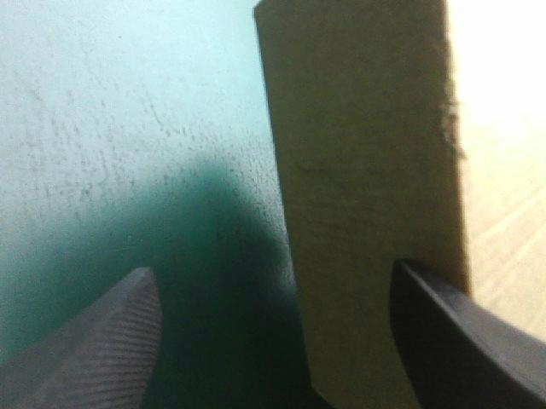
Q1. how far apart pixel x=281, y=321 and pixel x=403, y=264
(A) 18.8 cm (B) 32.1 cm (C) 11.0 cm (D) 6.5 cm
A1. (B) 32.1 cm

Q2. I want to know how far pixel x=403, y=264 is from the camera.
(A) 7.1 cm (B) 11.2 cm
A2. (B) 11.2 cm

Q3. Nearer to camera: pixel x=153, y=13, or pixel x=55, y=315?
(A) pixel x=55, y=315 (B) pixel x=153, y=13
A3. (A) pixel x=55, y=315

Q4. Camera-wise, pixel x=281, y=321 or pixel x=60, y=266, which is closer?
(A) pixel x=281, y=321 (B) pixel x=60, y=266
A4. (B) pixel x=60, y=266

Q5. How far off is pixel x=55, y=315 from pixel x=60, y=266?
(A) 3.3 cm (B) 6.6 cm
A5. (A) 3.3 cm

